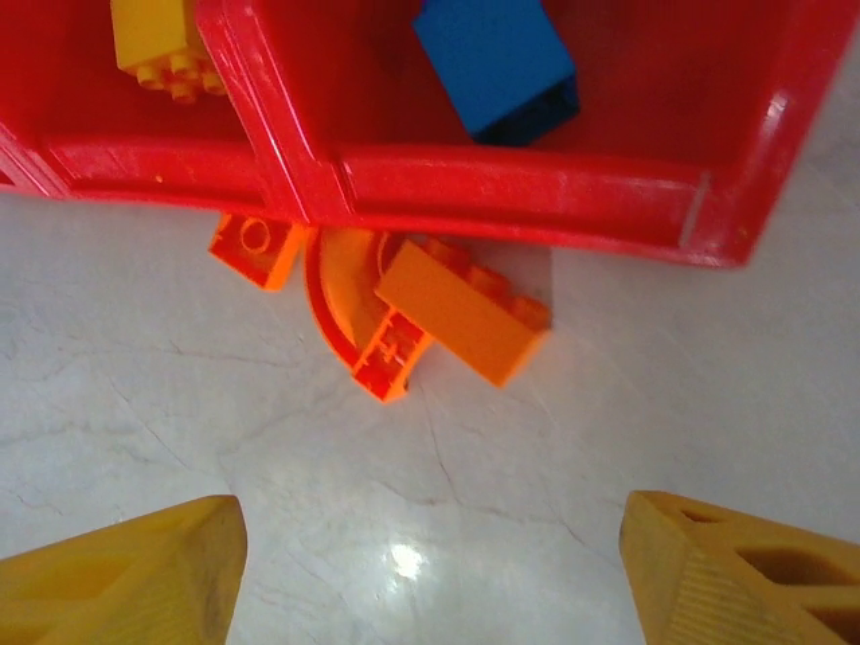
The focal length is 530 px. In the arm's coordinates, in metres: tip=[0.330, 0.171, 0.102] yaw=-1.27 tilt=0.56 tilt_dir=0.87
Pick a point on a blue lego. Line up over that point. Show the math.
Blue lego: pixel (497, 53)
Where the gripper would land: (517, 428)
Error right in the picture ≈ 0.004 m
Error up in the picture ≈ 0.107 m
Picture right, in the arm's axes = (cos(yaw), sin(yaw)) = (cos(-1.27), sin(-1.27)) = (0.296, -0.955)
Picture up, in the arm's axes = (-sin(yaw), cos(yaw)) = (0.955, 0.296)
Move = error right · picture right + error up · picture up = 0.004 · (0.296, -0.955) + 0.107 · (0.955, 0.296) = (0.103, 0.028) m
Goal = tip + move = (0.330, 0.171) + (0.103, 0.028) = (0.433, 0.199) m
Distance to move = √(0.103² + 0.028²) = 0.107 m
Lined up already (within 0.02 m)? 0.107 ≥ 0.02, so no
